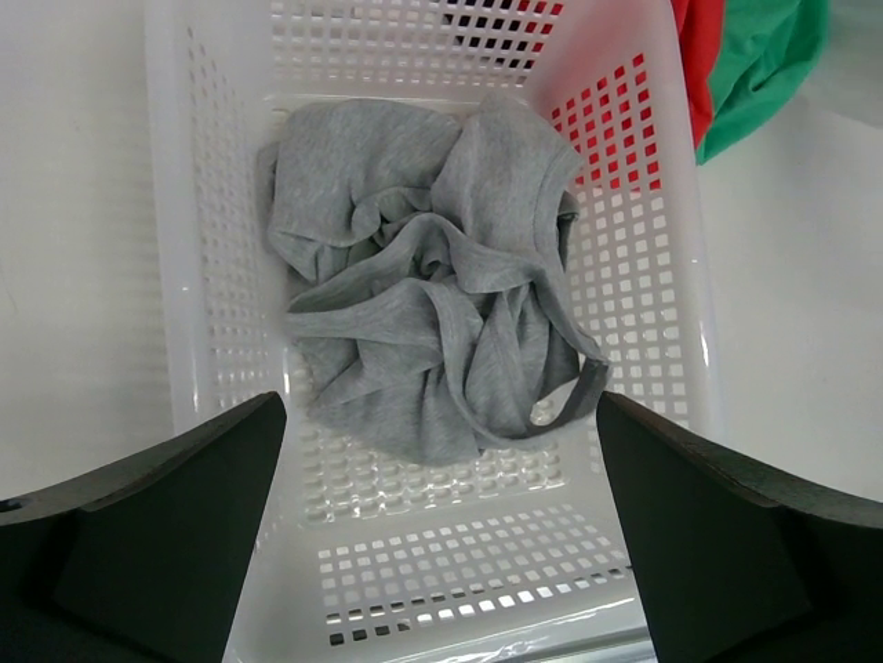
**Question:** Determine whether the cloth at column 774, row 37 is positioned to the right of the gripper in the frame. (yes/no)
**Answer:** yes

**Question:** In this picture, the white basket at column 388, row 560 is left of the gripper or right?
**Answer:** left

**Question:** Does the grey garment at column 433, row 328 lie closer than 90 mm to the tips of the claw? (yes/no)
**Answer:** no

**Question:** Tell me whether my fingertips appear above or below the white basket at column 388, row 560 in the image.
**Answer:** above

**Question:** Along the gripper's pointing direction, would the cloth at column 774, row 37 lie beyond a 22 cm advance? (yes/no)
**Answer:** yes

